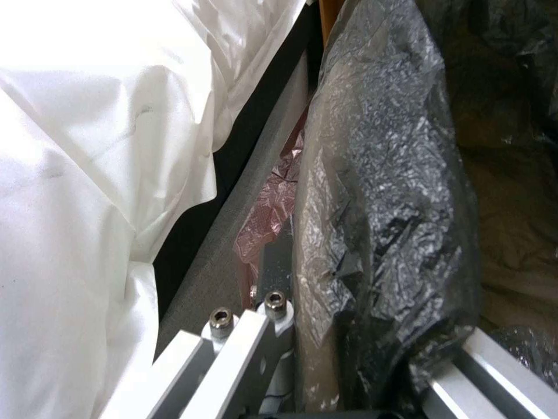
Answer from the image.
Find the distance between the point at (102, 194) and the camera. I'd estimate 22.1 cm.
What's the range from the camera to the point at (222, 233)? Depth: 52.0 cm.
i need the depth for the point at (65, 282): About 18.2 cm from the camera.
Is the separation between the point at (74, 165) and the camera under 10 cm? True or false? False.
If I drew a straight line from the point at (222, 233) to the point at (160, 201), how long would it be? Approximately 25.4 cm.
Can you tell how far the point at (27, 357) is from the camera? It's about 15.7 cm away.
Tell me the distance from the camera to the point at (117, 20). 23.2 cm from the camera.
